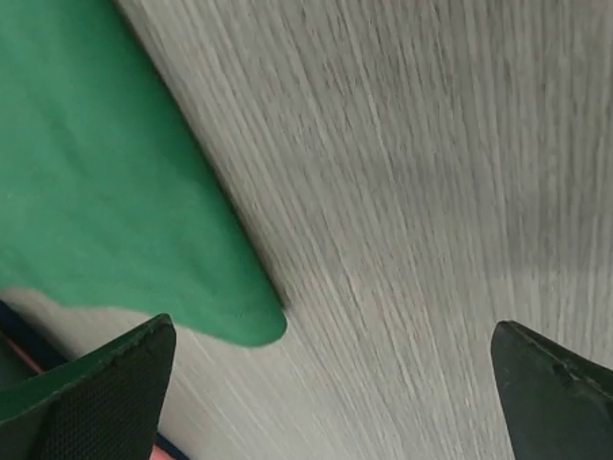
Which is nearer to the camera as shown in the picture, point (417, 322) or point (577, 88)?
point (577, 88)

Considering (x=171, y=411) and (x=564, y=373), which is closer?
(x=564, y=373)

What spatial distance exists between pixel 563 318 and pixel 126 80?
0.487 feet

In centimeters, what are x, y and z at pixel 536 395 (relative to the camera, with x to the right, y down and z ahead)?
(5.1, 3.7, 11.2)

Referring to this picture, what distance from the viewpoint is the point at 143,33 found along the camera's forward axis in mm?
147

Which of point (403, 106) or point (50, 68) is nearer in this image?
point (403, 106)

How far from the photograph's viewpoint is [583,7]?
0.10 metres

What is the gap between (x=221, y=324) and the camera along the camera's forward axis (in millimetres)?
214

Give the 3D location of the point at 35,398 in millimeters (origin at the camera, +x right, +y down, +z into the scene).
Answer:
(-45, 28, 91)

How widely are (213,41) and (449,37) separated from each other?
60mm

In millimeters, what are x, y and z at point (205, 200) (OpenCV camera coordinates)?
(-33, -10, 179)

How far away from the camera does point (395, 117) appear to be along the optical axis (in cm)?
13.3

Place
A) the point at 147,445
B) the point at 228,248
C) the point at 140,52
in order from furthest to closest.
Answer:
the point at 228,248, the point at 140,52, the point at 147,445

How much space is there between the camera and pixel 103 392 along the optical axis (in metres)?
0.11

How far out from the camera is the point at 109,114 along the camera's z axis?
0.17 meters

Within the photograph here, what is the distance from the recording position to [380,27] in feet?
0.39

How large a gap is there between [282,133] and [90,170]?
7.5 cm

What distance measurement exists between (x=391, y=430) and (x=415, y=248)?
14.2cm

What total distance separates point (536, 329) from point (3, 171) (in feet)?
0.64

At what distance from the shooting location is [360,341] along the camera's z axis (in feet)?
0.71

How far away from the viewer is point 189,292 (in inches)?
8.48

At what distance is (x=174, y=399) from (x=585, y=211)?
0.995ft

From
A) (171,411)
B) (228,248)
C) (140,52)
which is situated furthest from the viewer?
(171,411)
